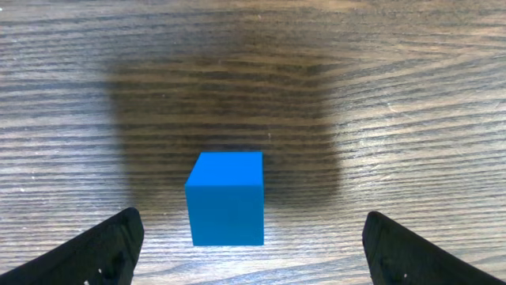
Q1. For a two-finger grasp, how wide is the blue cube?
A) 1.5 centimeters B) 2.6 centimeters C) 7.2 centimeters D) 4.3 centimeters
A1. B)

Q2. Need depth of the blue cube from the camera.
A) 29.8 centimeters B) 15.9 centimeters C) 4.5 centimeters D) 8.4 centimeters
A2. D)

